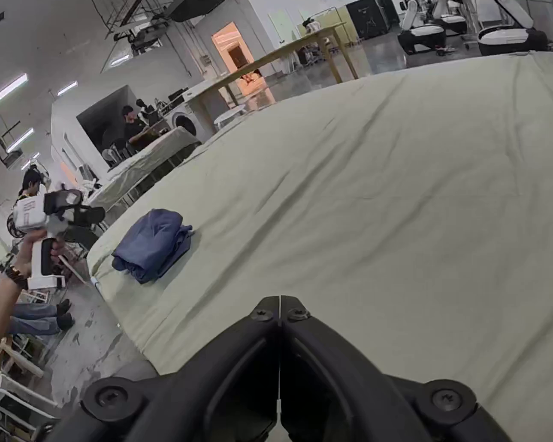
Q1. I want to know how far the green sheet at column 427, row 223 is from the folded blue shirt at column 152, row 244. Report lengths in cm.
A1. 45.6 cm or so.

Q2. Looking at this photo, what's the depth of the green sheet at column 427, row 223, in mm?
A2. 253 mm.

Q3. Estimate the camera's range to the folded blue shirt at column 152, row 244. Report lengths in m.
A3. Estimated at 0.434 m.

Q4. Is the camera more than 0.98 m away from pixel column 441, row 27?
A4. Yes

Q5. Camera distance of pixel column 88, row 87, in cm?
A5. About 476.6 cm.

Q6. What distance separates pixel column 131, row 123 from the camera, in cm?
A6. Estimated at 345.4 cm.

